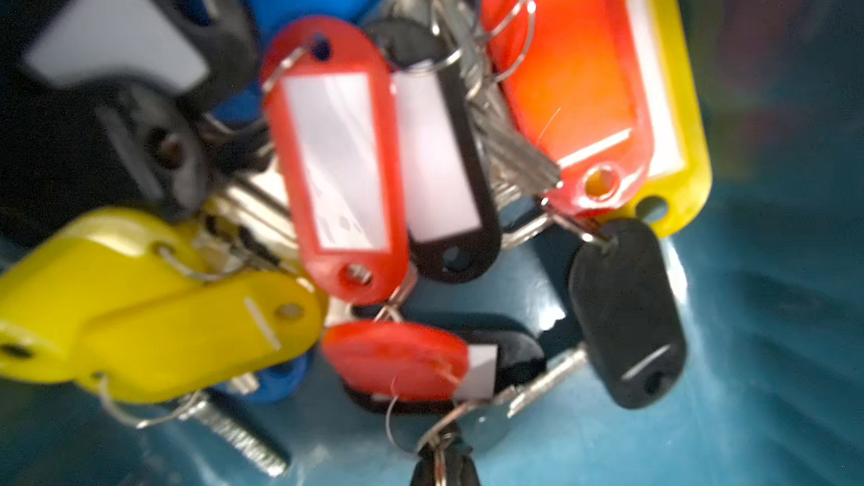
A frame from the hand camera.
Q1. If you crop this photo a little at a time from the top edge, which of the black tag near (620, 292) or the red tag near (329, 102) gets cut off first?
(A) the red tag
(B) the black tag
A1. A

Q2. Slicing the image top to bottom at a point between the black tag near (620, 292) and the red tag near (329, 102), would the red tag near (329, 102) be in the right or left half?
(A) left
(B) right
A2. A

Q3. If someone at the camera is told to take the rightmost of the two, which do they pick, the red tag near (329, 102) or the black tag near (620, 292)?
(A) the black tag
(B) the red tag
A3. A

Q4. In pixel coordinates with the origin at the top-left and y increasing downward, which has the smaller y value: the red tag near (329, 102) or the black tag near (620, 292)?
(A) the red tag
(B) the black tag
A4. A

